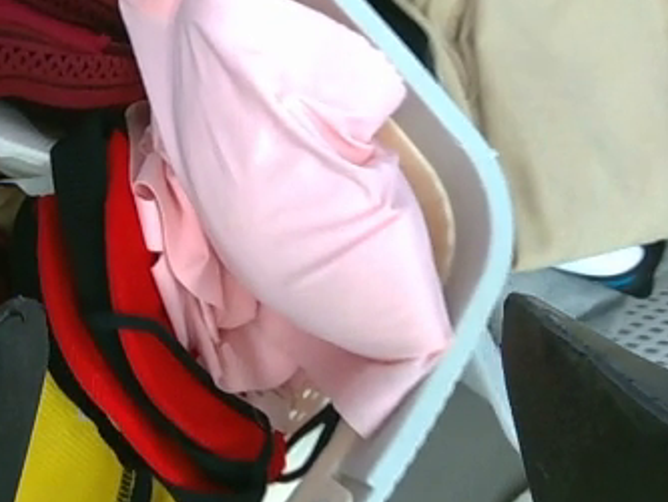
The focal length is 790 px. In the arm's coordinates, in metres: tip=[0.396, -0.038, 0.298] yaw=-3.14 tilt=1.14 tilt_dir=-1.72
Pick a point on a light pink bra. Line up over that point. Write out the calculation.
Light pink bra: pixel (275, 161)
Where the gripper would land: (155, 357)
Offset right in the image ~ 0.024 m
Offset up in the image ~ 0.054 m
Image right, in the arm's axes = (cos(yaw), sin(yaw)) = (cos(-3.14), sin(-3.14)) = (-1.000, -0.002)
Image up, in the arm's axes = (-sin(yaw), cos(yaw)) = (0.002, -1.000)
Move = offset right * image right + offset up * image up = 0.024 * (-1.000, -0.002) + 0.054 * (0.002, -1.000) = (-0.024, -0.054) m
Goal = tip + move = (0.396, -0.038) + (-0.024, -0.054) = (0.372, -0.092) m
Length of the move = sqrt((-0.024)**2 + (-0.054)**2) = 0.059 m
Lined up before the move (within 0.02 m)? 0.059 >= 0.02, so no
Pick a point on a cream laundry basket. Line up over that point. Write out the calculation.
Cream laundry basket: pixel (456, 161)
Where the gripper would land: (155, 357)
Offset right in the image ~ 0.093 m
Offset up in the image ~ 0.065 m
Image right, in the arm's axes = (cos(yaw), sin(yaw)) = (cos(-3.14), sin(-3.14)) = (-1.000, -0.002)
Image up, in the arm's axes = (-sin(yaw), cos(yaw)) = (0.002, -1.000)
Move = offset right * image right + offset up * image up = 0.093 * (-1.000, -0.002) + 0.065 * (0.002, -1.000) = (-0.093, -0.065) m
Goal = tip + move = (0.396, -0.038) + (-0.093, -0.065) = (0.303, -0.103) m
Length of the move = sqrt((-0.093)**2 + (-0.065)**2) = 0.113 m
Lined up before the move (within 0.02 m)? 0.113 >= 0.02, so no
